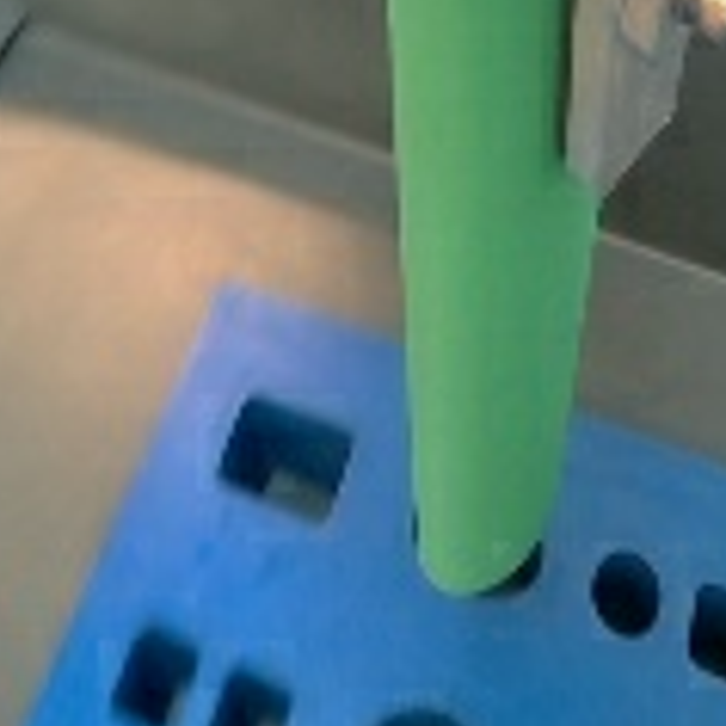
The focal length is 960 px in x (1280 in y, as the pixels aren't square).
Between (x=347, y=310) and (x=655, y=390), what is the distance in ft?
0.440

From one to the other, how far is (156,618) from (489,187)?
0.224 m

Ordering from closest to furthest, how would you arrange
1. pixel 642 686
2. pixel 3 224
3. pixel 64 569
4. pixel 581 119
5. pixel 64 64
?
1. pixel 581 119
2. pixel 642 686
3. pixel 64 569
4. pixel 3 224
5. pixel 64 64

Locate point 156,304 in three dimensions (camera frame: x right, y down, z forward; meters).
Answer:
(-0.089, -0.020, 0.433)

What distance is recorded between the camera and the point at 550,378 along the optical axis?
0.554 feet

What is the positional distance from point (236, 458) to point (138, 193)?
14.5cm

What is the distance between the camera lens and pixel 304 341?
1.183 ft

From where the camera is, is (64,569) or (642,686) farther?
(64,569)

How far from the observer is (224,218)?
1.474ft

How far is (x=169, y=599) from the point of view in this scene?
1.071ft

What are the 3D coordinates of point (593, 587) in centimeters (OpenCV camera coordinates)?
(7.8, 5.6, 32.1)

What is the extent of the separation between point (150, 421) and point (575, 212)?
29.7 centimetres

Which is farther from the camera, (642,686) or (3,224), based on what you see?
(3,224)

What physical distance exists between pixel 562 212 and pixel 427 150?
0.022 m

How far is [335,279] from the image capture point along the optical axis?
0.430m

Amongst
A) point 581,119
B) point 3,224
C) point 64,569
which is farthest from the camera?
point 3,224

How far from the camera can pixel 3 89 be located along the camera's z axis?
1.618ft

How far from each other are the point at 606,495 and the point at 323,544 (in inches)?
3.79

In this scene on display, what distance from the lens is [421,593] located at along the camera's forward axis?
1.045ft

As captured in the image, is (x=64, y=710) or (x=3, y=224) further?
(x=3, y=224)

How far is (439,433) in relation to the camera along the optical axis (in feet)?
0.585

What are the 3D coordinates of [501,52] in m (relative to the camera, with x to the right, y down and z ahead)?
(0.017, -0.029, 0.116)

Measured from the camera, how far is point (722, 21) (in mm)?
103
